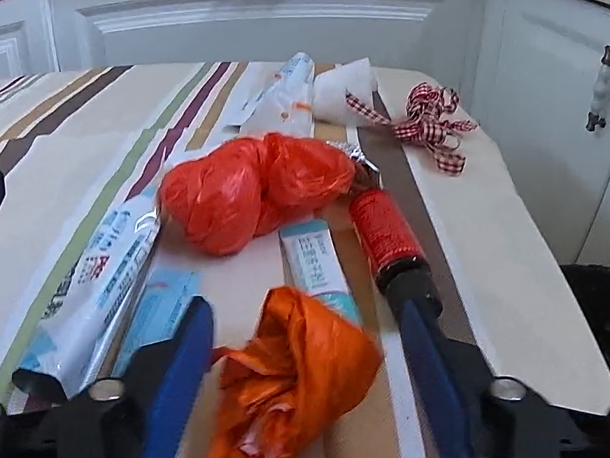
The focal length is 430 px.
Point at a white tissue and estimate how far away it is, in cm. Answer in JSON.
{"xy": [353, 77], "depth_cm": 31.9}
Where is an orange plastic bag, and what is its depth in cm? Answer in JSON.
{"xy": [307, 368], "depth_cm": 11.1}
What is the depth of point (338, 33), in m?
0.74
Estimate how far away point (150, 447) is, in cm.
6.7
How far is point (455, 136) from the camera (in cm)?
31.6
